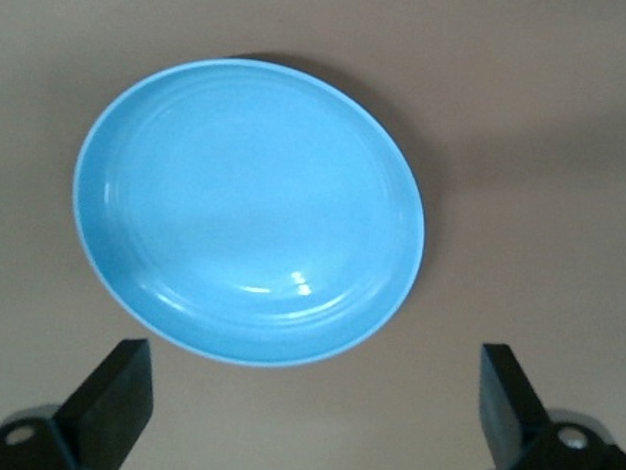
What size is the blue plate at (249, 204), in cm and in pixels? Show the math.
Actual size ~ 19.7 cm
Edges: (75, 212), (421, 212)
Size in the image = 421 - 75 = 346 px
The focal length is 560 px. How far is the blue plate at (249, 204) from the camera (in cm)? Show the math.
Distance = focal length * actual size / size in the image = 560 * 19.7 / 346 = 31.9 cm
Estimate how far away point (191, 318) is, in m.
0.36
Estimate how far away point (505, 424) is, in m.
0.12
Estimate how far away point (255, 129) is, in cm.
31.1
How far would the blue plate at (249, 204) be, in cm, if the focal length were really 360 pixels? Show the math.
Distance = focal length * actual size / size in the image = 360 * 19.7 / 346 = 20.5 cm
